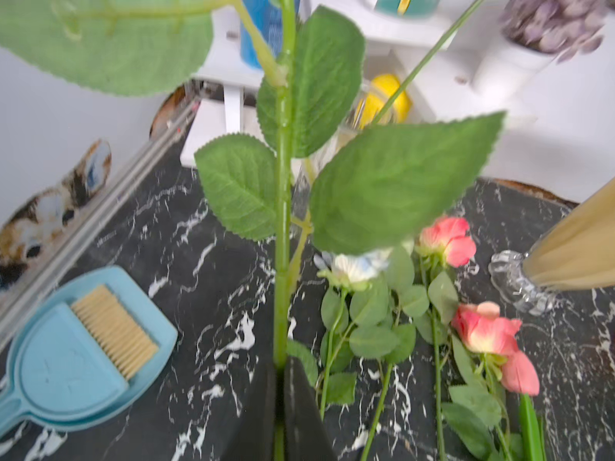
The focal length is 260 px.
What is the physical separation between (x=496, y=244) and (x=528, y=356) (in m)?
0.161

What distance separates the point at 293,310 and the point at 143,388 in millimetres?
178

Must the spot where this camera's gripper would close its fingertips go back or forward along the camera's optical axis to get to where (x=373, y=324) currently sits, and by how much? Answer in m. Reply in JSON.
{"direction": "forward", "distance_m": 0.214}

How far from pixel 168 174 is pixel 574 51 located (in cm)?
51.2

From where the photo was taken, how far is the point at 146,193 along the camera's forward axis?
14.22 inches

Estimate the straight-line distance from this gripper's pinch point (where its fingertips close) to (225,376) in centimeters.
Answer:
22.5

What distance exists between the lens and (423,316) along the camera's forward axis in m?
0.365

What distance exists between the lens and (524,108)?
0.361 meters

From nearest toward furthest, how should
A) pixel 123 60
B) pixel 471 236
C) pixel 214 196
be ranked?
1. pixel 123 60
2. pixel 214 196
3. pixel 471 236

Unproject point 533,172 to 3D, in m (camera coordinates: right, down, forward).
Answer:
(0.434, -0.106, 0.547)

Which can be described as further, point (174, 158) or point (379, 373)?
point (174, 158)

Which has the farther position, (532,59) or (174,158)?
(174,158)

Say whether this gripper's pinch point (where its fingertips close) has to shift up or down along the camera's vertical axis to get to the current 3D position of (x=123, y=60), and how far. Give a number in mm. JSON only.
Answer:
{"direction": "up", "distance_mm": 86}

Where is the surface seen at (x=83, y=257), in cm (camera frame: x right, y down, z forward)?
(-28.6, 3.3, 30.1)

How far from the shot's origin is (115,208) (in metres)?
0.340

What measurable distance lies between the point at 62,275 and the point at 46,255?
0.056m

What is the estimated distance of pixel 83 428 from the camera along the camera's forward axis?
0.228 metres

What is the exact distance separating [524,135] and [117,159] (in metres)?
0.708

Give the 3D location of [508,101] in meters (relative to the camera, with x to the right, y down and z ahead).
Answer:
(0.261, -0.159, 0.364)

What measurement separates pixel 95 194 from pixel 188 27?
434 millimetres

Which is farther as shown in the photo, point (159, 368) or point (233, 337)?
point (233, 337)

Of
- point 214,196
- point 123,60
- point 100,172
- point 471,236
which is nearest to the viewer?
point 123,60

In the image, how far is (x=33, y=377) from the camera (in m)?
0.219

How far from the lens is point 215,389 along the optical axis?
0.887 ft

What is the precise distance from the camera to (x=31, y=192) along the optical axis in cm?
27.8

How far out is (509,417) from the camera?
1.083 ft

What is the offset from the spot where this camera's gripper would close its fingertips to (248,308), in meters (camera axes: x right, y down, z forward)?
(-0.065, 0.043, 0.224)
